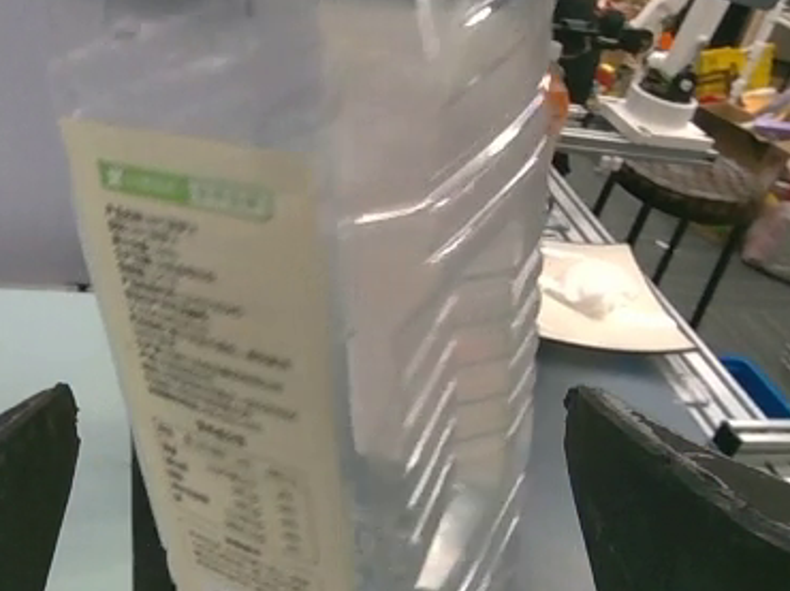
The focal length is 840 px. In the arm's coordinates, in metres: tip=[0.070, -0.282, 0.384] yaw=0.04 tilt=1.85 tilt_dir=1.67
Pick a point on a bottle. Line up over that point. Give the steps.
Bottle: pixel (299, 265)
Going straight down, the gripper lands at: (317, 410)
Gap right in the picture ≈ -0.008 m
Gap up in the picture ≈ -0.001 m
Picture right, in the arm's axes = (cos(yaw), sin(yaw)) = (cos(0.04), sin(0.04)) = (0.999, 0.040)
Picture up, in the arm's axes = (-sin(yaw), cos(yaw)) = (-0.040, 0.999)
Move = gap right × picture right + gap up × picture up = -0.008 × (0.999, 0.040) + (-0.001) × (-0.040, 0.999) = (-0.008, -0.001) m
Target = tip + move = (0.070, -0.282) + (-0.008, -0.001) = (0.062, -0.283) m
Length of the move = √((-0.008)² + (-0.001)²) = 0.008 m
Lined up already (within 0.02 m)? 0.008 < 0.02, so yes
